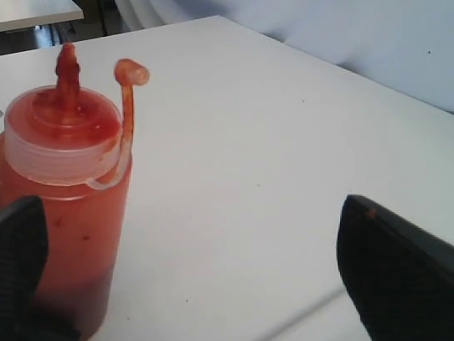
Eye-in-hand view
Q: Left or right: where is the bottle @ column 62, row 149 relative to the jaws?
A: left
Q: Along the approach axis only, how far from the fingertips to the bottle @ column 62, row 149 in cm? Roughly is fine.
A: 7 cm
